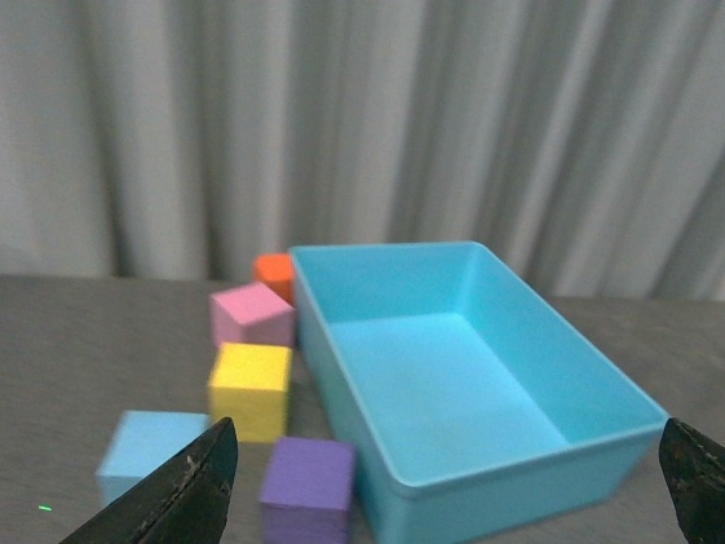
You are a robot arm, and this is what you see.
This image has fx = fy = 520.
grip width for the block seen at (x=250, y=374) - 6 cm
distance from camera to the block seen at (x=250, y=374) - 43 cm
